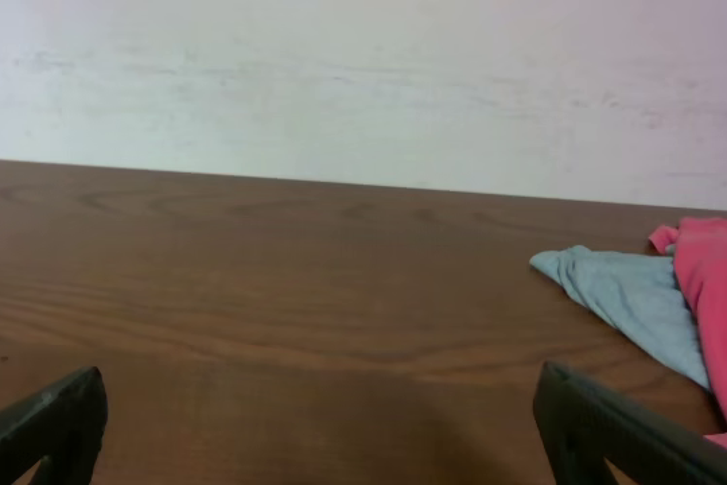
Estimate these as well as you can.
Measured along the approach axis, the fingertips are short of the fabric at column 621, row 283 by 294 millimeters.
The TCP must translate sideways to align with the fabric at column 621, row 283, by 292 millimeters to the right.
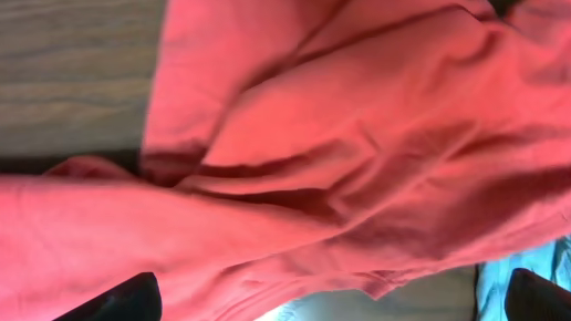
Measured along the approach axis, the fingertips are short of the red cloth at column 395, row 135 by 221 millimeters.
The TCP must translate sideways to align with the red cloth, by 55 millimeters to the right.
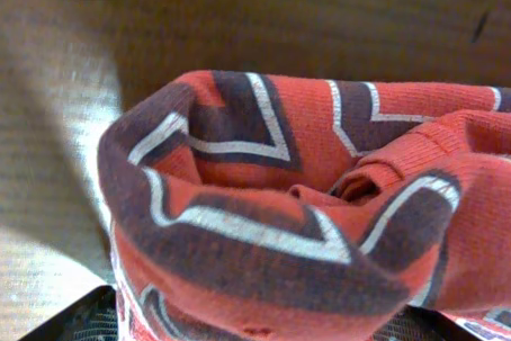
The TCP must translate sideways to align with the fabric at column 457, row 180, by 38 millimeters to the right.
